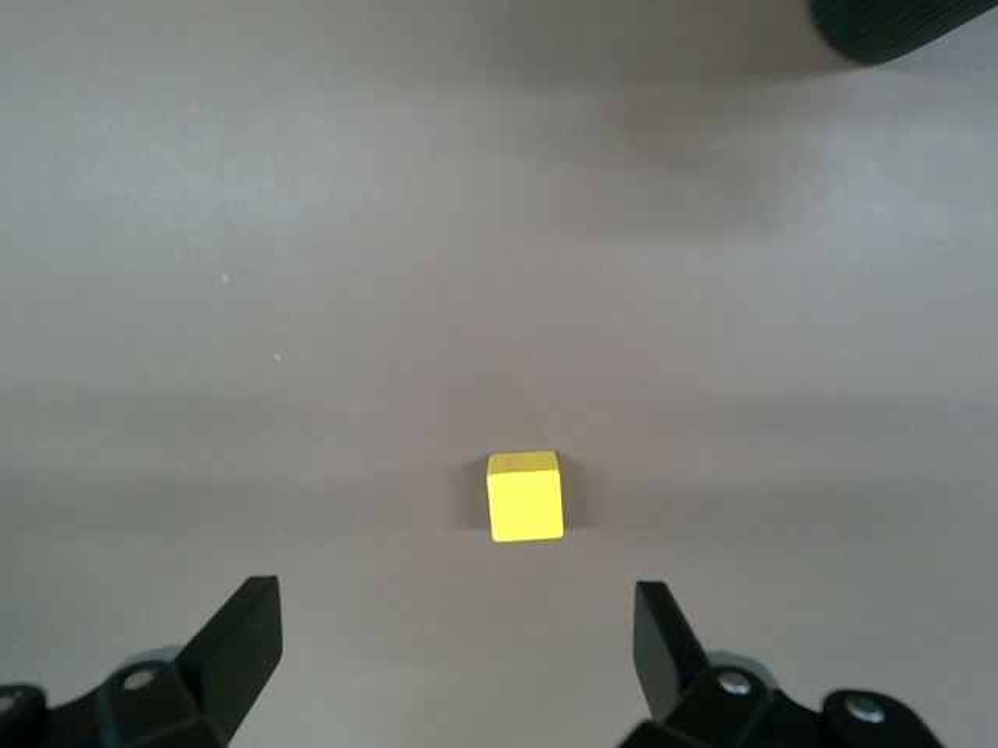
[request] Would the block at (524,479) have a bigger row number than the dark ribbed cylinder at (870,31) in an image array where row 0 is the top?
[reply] Yes.
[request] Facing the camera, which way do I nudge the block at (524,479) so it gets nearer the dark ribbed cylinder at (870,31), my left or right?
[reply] Left.
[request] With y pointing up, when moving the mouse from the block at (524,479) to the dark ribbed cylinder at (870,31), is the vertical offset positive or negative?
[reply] Positive.
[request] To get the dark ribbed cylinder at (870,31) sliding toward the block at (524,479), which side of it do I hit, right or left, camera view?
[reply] Right.
